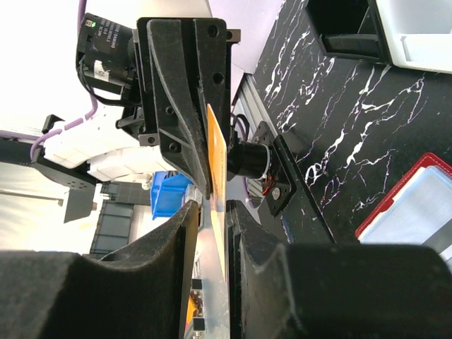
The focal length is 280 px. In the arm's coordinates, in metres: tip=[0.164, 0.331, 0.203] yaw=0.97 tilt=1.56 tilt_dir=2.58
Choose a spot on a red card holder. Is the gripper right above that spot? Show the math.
Red card holder: at (429, 159)
Going straight down, the gripper lands at: (219, 204)
Offset right in the image ≈ 0.024 m
Offset up in the image ≈ 0.065 m
Image right, in the arm's axes = (cos(yaw), sin(yaw)) = (cos(0.97), sin(0.97)) = (0.565, 0.825)
Image up, in the arm's axes = (-sin(yaw), cos(yaw)) = (-0.825, 0.565)
Move = offset right × image right + offset up × image up = 0.024 × (0.565, 0.825) + 0.065 × (-0.825, 0.565) = (-0.040, 0.057) m
Target = tip + move = (0.164, 0.331) + (-0.040, 0.057) = (0.124, 0.388) m
Length of the move = √((-0.040)² + 0.057²) = 0.070 m
Lined up (within 0.02 m)? 0.070 ≥ 0.02, so no
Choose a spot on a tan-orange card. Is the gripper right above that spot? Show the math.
Tan-orange card: at (215, 143)
Going straight down, the gripper lands at: (219, 204)
Offset right in the image ≈ 0.022 m
Offset up in the image ≈ 0.023 m
Image right, in the arm's axes = (cos(yaw), sin(yaw)) = (cos(0.97), sin(0.97)) = (0.565, 0.825)
Image up, in the arm's axes = (-sin(yaw), cos(yaw)) = (-0.825, 0.565)
Move = offset right × image right + offset up × image up = 0.022 × (0.565, 0.825) + 0.023 × (-0.825, 0.565) = (-0.007, 0.031) m
Target = tip + move = (0.164, 0.331) + (-0.007, 0.031) = (0.157, 0.362) m
Length of the move = √((-0.007)² + 0.031²) = 0.032 m
Lined up (within 0.02 m)? 0.032 ≥ 0.02, so no
